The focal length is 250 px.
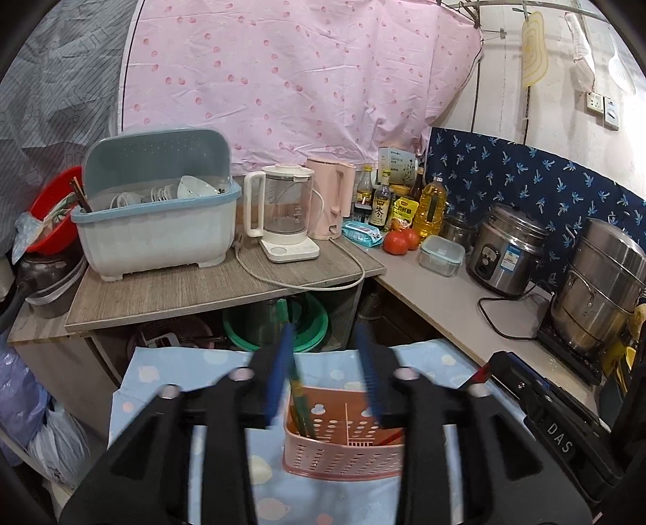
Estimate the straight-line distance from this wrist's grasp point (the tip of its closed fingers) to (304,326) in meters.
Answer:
0.721

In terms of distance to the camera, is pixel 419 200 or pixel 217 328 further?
pixel 419 200

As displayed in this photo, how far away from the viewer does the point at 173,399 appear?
61 millimetres

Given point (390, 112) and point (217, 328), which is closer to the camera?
point (217, 328)

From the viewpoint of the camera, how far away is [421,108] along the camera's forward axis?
2.974 feet

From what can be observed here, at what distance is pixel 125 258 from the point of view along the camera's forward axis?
41.0 centimetres

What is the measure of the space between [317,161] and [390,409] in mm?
705

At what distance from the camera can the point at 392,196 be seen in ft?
3.356

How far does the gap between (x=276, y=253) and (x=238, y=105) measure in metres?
0.468

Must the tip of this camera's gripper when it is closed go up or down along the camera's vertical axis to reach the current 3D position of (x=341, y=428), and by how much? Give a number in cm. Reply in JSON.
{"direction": "down", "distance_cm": 17.6}

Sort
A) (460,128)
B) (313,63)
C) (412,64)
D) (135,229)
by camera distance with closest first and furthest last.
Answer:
(135,229)
(313,63)
(412,64)
(460,128)

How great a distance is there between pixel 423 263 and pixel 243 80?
0.809m

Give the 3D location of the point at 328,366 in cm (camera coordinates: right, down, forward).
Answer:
(0.8, 19.3, 43.3)

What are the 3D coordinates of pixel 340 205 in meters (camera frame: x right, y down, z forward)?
(0.049, -0.167, 0.718)

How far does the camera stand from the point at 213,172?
0.587 meters

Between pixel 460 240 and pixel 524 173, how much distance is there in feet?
1.333

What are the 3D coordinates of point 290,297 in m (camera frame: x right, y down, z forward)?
(-0.100, 0.106, 0.732)

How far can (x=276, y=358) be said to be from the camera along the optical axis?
9.2cm

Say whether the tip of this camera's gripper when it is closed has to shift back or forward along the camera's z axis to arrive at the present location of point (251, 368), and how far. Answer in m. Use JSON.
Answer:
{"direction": "back", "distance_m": 0.045}

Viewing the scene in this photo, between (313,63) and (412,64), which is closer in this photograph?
(313,63)

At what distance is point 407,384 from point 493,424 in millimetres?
34

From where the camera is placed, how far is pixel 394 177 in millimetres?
1072

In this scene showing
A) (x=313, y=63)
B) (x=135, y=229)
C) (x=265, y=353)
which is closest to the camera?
(x=265, y=353)

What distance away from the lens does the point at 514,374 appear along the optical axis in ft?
0.391

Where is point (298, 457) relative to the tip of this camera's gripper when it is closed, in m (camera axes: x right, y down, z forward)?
(-0.028, 0.183, 0.082)

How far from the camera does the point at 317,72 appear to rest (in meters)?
0.663

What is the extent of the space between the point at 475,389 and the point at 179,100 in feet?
2.659
